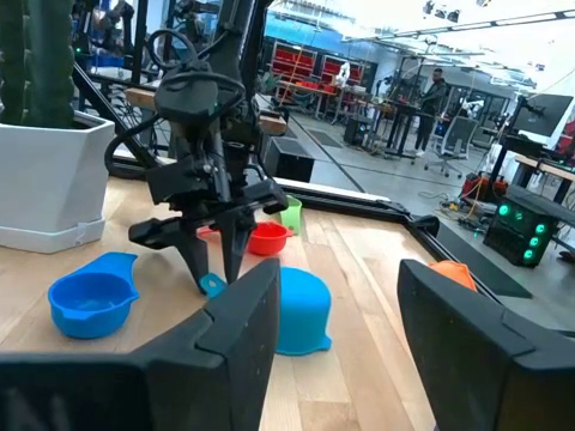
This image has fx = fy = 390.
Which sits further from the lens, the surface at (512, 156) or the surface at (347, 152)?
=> My answer is the surface at (347, 152).
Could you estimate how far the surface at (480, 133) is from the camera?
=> Depth: 4.82 meters.
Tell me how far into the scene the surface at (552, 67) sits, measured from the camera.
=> I'd say 4.24 meters.
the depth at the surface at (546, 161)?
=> Around 3.18 meters.
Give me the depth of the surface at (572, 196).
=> Estimated at 3.38 meters.
